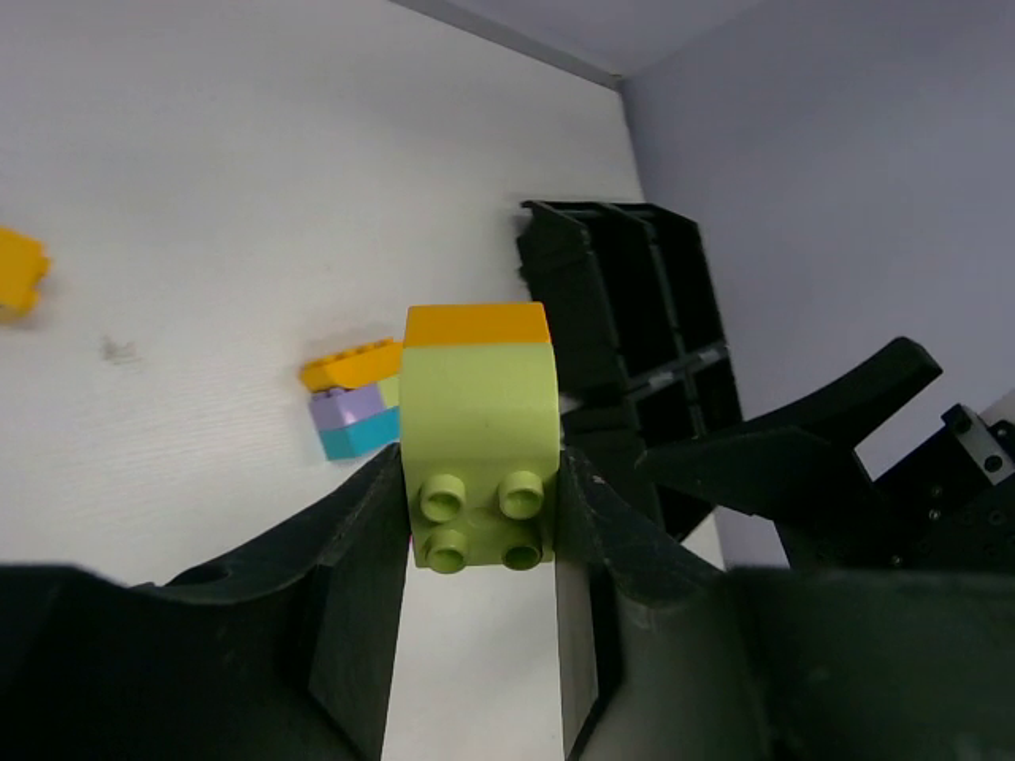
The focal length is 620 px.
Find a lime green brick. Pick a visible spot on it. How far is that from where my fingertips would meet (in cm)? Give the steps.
Where the fingertips would meet: at (477, 461), depth ≈ 14.9 cm
Lime green brick: at (481, 416), depth ≈ 12.3 cm
Forward = object depth - fingertip depth = 12.3 - 14.9 = -2.6 cm
Right of the fingertips ≈ 0.2 cm
Down from the fingertips ≈ -1.2 cm
Distance = sqrt(forward^2 + right^2 + down^2) = sqrt((-2.6)^2 + 0.2^2 + (-1.2)^2) = 2.9 cm
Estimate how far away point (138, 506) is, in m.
0.30
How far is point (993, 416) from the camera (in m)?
0.23
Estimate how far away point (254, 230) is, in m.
0.37
